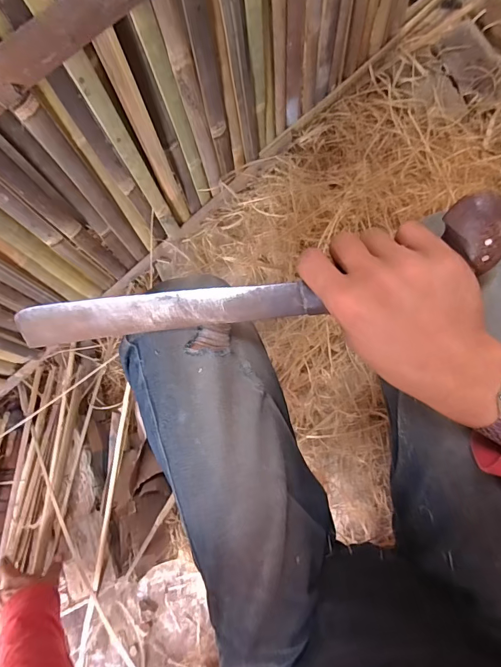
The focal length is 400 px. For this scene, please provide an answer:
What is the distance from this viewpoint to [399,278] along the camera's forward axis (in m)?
0.247

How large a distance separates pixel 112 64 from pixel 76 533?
0.702 m

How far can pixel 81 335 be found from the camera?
1.246 feet

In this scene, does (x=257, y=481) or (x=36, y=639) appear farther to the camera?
(x=36, y=639)

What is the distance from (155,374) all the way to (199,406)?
2.08 inches

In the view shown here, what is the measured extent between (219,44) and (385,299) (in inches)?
19.73

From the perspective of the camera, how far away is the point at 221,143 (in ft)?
2.342

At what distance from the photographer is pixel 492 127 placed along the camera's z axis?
87.0cm

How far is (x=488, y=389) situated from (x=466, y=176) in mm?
700

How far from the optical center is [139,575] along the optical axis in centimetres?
66.4

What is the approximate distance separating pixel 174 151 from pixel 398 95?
53.8cm

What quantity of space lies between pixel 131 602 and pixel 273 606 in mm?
495

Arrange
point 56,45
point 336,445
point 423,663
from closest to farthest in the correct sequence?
point 423,663, point 56,45, point 336,445

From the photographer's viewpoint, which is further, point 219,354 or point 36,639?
point 36,639

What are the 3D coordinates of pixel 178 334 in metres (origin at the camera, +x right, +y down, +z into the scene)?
(-0.064, 0.001, 0.360)

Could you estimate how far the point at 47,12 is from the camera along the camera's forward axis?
0.372m

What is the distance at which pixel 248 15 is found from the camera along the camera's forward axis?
1.826 feet

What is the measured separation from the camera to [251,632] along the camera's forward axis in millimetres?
357

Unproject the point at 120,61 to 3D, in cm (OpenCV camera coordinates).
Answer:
(-14.9, -31.3, 46.7)

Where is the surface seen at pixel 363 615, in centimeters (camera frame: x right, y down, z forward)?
(10.0, 24.9, 35.0)

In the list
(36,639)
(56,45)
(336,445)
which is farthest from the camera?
(336,445)

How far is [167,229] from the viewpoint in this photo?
2.572 ft
